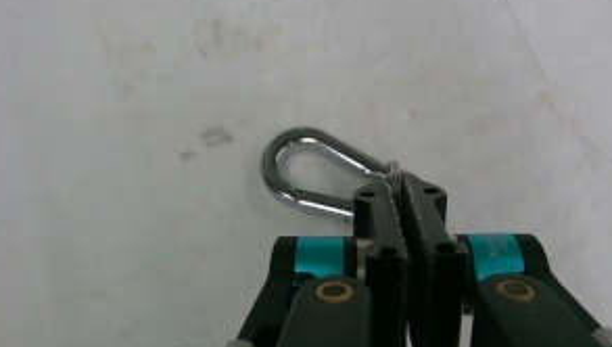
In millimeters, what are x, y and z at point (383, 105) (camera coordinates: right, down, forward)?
(24, -21, 138)

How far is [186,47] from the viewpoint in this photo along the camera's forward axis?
146 millimetres

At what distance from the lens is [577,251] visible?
0.127 metres

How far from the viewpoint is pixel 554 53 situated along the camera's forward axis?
0.139 m

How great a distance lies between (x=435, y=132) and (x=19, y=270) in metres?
0.128

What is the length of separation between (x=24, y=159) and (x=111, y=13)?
0.169ft

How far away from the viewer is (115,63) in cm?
14.6

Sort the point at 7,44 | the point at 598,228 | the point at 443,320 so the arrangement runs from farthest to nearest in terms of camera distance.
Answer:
the point at 7,44 → the point at 598,228 → the point at 443,320

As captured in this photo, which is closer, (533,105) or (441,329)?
(441,329)

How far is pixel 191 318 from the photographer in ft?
0.430

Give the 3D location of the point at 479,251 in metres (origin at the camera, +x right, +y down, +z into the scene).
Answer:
(0.032, 0.014, 0.080)

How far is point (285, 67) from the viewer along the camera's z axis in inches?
5.60

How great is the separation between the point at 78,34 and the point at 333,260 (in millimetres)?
114

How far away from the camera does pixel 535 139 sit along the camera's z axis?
0.134 m

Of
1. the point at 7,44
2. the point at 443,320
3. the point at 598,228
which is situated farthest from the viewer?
the point at 7,44

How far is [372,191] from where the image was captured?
0.105 m

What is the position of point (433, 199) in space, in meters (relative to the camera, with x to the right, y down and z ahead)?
(0.027, 0.005, 0.092)

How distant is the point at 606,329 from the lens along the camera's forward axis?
0.209 feet

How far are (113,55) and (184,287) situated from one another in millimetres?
74

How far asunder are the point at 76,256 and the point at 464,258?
0.112 metres

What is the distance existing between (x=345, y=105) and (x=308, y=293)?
8.0 cm

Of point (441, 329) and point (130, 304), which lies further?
point (130, 304)
